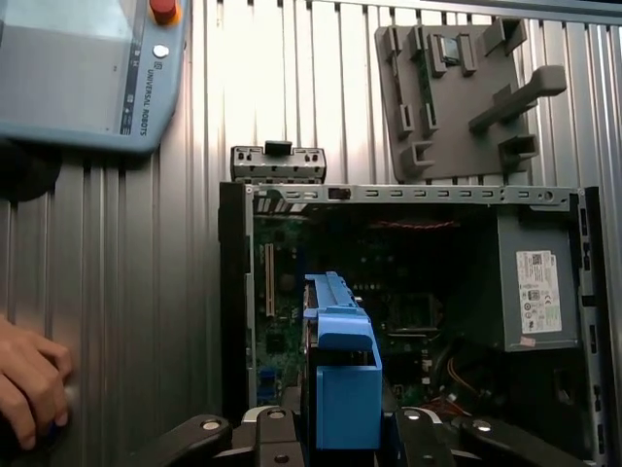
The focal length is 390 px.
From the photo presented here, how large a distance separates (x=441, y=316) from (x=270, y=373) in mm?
218

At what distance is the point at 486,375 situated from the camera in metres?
0.505

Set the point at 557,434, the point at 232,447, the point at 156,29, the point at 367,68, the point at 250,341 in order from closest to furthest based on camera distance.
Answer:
the point at 232,447, the point at 250,341, the point at 557,434, the point at 156,29, the point at 367,68

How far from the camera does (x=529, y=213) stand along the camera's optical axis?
0.365m

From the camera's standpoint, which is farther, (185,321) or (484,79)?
(484,79)

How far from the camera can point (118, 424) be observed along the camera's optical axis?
1.453 feet

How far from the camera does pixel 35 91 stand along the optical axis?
43.0cm

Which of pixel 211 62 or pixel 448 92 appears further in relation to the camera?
pixel 448 92

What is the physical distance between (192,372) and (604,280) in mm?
450

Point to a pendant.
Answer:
(87, 68)

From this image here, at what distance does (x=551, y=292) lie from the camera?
36.9cm

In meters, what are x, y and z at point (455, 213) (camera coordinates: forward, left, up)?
(0.364, -0.137, 0.024)

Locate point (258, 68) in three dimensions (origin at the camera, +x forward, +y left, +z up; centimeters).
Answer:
(50.1, 6.9, 22.3)

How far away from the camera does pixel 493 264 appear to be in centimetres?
37.4

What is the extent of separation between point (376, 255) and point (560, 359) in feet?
0.727

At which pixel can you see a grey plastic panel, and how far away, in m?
(462, 92), 0.536 m

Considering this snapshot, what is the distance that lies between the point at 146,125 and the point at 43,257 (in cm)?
19.5

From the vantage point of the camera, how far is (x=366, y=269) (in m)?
0.485

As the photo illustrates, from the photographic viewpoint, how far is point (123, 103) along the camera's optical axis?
442 millimetres

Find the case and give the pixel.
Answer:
(233, 292)
